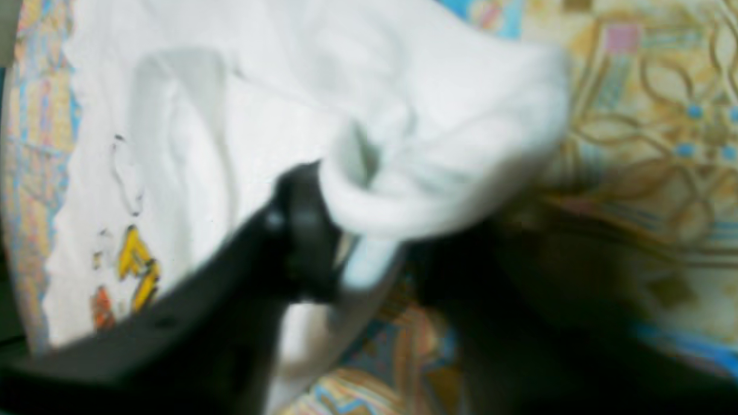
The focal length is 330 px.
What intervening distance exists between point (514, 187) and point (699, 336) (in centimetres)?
5.7

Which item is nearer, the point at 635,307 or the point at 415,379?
the point at 635,307

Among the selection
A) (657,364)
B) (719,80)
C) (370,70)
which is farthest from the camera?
(370,70)

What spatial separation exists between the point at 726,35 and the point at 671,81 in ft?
0.04

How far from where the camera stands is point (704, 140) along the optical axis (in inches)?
2.95

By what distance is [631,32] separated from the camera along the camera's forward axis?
79 mm

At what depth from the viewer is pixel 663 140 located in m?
0.08

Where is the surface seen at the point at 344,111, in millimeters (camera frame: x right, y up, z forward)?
(-9, 33, 115)

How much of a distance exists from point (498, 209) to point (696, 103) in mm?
49

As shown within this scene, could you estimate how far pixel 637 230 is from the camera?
0.08m

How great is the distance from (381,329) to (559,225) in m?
0.08

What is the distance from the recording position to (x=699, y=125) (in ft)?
0.25

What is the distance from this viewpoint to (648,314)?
3.33 inches

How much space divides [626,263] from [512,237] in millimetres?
29

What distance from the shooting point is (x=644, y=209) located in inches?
3.26

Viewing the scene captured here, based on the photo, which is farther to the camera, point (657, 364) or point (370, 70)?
point (370, 70)

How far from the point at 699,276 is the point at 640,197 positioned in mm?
22

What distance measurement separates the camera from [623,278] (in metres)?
0.09

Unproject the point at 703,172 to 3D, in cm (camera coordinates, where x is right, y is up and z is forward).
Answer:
(7.7, 0.8, 7.6)

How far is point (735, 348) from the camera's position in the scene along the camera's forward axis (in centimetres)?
7.6

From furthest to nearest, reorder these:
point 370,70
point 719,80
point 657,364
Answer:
1. point 370,70
2. point 719,80
3. point 657,364

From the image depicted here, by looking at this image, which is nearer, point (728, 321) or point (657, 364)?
point (657, 364)

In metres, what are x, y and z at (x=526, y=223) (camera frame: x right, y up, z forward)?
(0.042, -0.004, 0.088)
